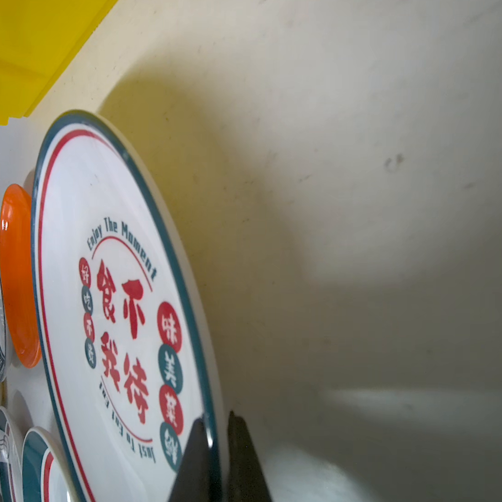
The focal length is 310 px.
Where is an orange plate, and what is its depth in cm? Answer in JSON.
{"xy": [24, 317], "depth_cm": 30.0}
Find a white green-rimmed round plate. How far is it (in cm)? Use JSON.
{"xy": [128, 357], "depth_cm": 15.6}
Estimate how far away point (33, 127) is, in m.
0.273
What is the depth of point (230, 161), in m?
0.105
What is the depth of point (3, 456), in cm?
44.3
